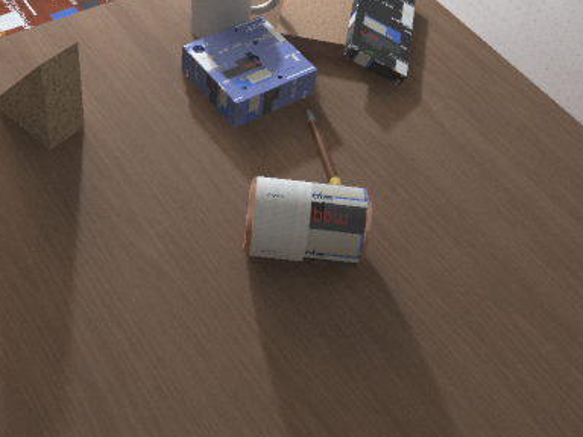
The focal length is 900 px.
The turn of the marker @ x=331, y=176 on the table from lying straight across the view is 76 degrees.
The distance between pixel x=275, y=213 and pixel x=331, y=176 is 13.5 centimetres.
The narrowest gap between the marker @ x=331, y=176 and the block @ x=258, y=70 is 1.7 centimetres.
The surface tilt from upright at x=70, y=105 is 0 degrees.
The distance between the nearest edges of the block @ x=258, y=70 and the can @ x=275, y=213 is 11.7 centimetres.
